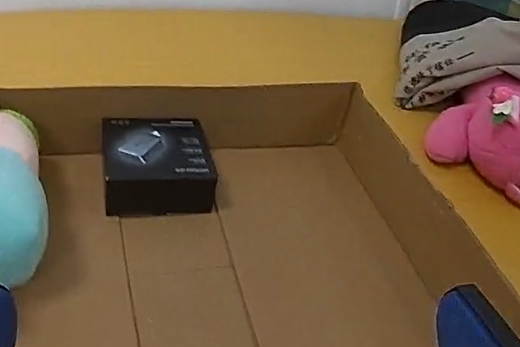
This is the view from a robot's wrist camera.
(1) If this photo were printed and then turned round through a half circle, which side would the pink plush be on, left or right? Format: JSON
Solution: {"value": "left"}
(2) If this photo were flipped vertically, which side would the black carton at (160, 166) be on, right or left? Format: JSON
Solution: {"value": "left"}
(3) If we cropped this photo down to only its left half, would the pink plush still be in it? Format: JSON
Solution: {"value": "no"}
